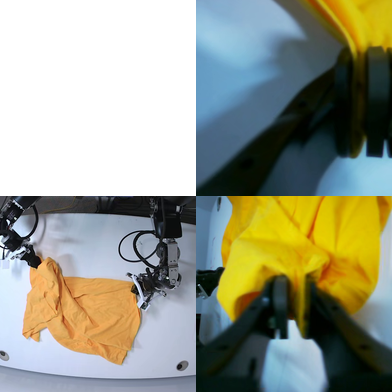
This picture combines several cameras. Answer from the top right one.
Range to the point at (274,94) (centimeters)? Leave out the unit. 13.2
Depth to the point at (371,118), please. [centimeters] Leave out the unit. 8.9
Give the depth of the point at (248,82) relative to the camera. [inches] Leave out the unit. 5.2
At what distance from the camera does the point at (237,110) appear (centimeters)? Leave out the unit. 13.6
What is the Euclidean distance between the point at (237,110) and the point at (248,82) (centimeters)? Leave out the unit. 1.5
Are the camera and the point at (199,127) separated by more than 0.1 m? Yes.
